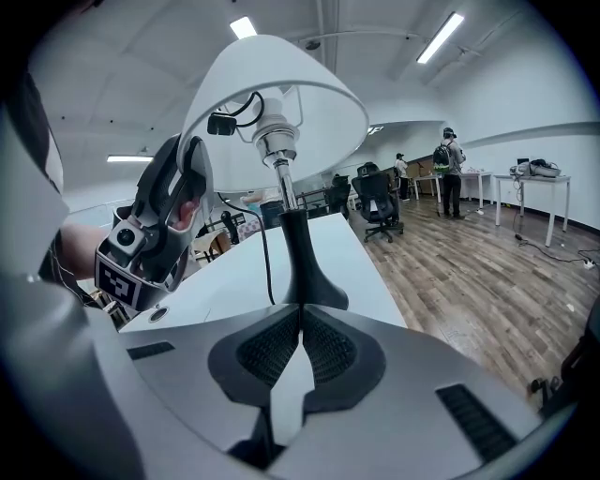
What is the depth value of the surface at (423,323)? Round it. 0.7 meters
What's the distance to the surface at (423,268) from the camera position? Round it. 1.1 meters
From this vantage point, how far off is the surface at (340,191)? Round it. 2.3 meters
